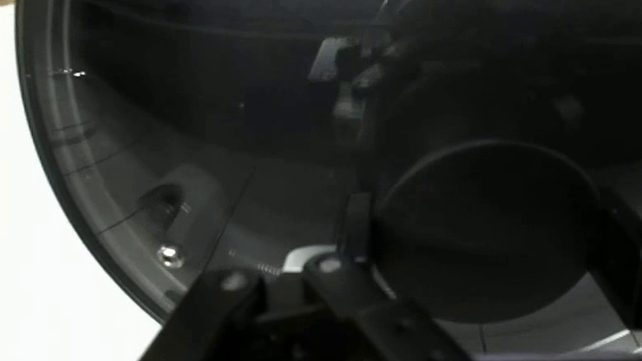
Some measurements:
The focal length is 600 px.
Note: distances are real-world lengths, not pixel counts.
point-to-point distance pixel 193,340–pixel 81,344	29.1 cm
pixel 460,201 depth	14.7 cm
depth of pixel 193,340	10.1 cm
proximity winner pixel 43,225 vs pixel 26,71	pixel 26,71
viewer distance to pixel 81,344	36.0 cm
